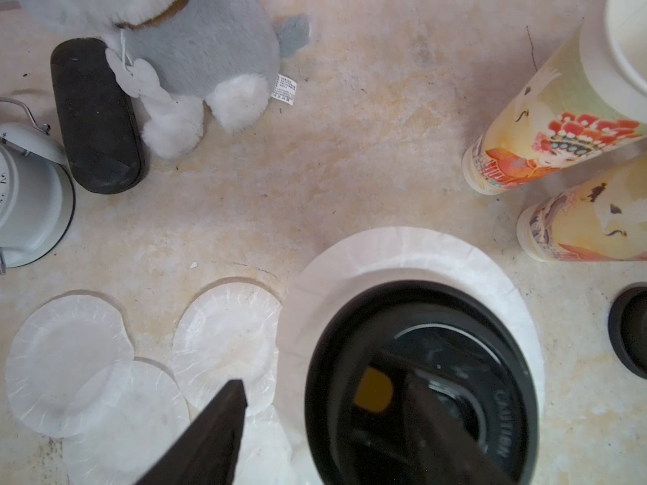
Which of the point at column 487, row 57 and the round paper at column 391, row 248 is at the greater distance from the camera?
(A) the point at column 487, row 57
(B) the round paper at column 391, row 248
A
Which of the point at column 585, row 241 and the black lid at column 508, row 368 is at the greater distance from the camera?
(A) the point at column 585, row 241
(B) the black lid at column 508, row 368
A
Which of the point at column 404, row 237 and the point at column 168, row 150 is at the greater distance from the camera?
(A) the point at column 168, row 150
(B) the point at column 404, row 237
A
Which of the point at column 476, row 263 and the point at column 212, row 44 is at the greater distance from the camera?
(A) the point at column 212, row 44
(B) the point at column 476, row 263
A
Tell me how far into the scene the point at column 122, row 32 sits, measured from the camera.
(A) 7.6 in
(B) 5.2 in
A
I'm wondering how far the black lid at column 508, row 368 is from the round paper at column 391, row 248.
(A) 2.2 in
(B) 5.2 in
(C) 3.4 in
A
